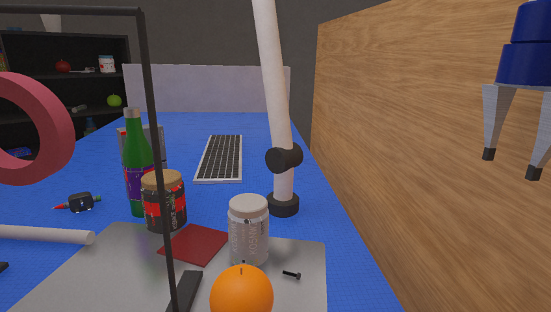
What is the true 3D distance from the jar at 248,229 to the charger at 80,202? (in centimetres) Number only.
41
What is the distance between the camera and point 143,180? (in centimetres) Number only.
55
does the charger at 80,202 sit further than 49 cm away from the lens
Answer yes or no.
yes
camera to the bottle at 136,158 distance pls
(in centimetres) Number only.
59
